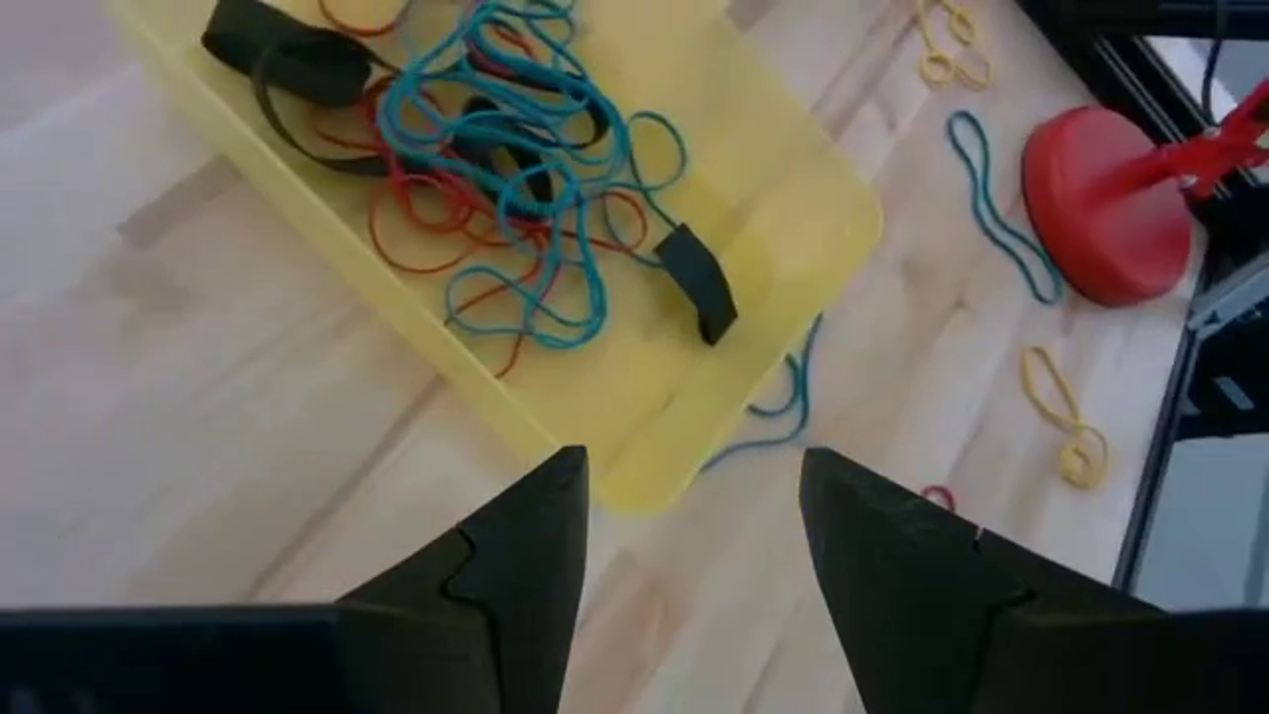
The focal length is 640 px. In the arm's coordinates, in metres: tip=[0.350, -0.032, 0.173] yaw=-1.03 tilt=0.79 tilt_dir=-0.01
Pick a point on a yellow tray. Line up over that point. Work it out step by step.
Yellow tray: pixel (641, 395)
Spot straight below the gripper: (472, 523)
Error right in the picture ≈ 0.068 m
Error up in the picture ≈ 0.057 m
Picture right, in the arm's axes = (cos(yaw), sin(yaw)) = (cos(-1.03), sin(-1.03)) = (0.515, -0.857)
Picture up, in the arm's axes = (-sin(yaw), cos(yaw)) = (0.857, 0.515)
Move = error right * picture right + error up * picture up = 0.068 * (0.515, -0.857) + 0.057 * (0.857, 0.515) = (0.084, -0.029) m
Goal = tip + move = (0.350, -0.032) + (0.084, -0.029) = (0.434, -0.061) m
Length of the move = sqrt(0.084^2 + (-0.029)^2) = 0.089 m
Lined up before moving (within 0.02 m)? 0.089 >= 0.02, so no
